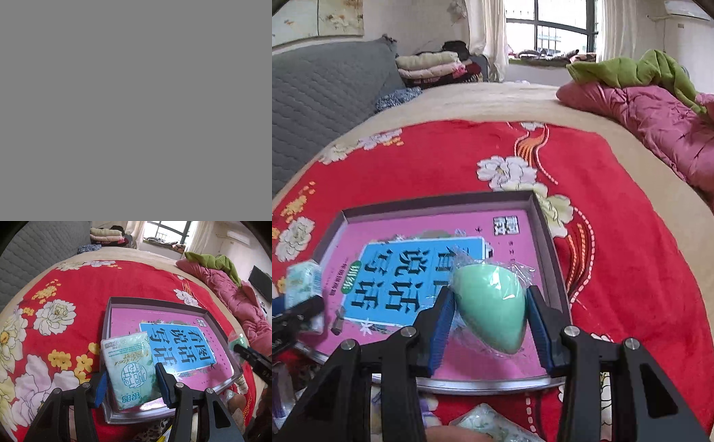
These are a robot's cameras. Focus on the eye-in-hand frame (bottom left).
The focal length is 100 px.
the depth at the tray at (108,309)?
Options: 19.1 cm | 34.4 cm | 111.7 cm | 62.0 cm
19.1 cm
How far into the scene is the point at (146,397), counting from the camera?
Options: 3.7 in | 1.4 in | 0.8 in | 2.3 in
3.7 in
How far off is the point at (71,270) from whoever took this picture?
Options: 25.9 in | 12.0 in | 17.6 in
12.0 in
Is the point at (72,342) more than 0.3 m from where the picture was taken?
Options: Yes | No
No
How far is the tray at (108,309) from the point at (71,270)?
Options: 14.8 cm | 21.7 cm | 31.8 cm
31.8 cm
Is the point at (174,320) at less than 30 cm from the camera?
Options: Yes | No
Yes
